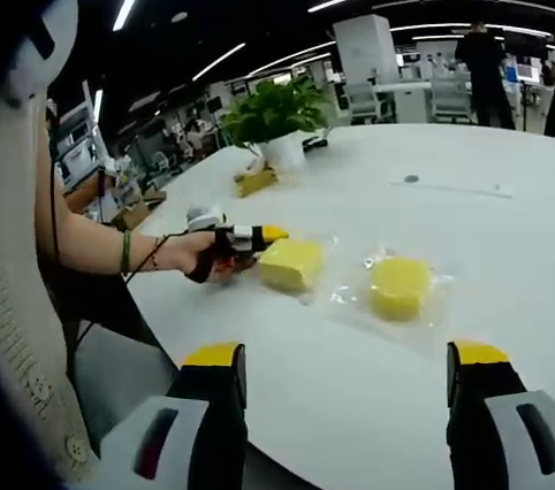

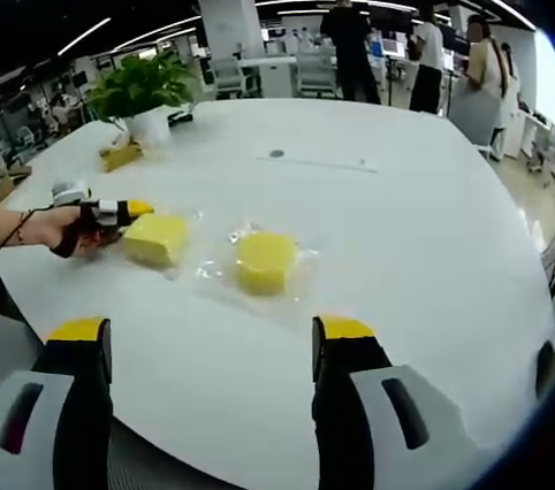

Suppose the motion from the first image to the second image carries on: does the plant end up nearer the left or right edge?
left

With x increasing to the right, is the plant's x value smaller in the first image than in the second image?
no

